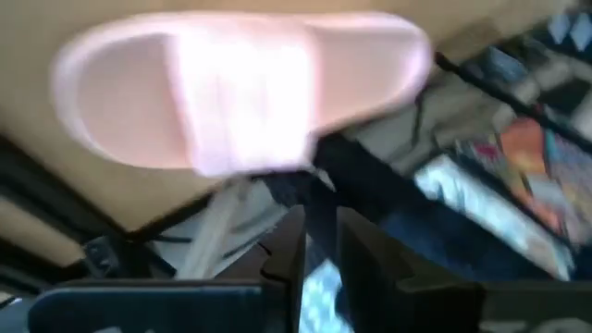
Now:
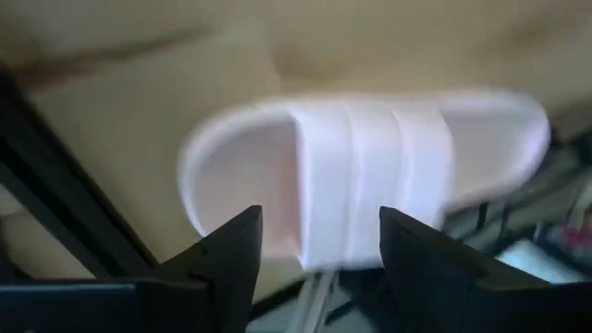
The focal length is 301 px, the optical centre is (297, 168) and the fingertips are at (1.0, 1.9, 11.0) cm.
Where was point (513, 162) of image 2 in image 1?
[396, 82]
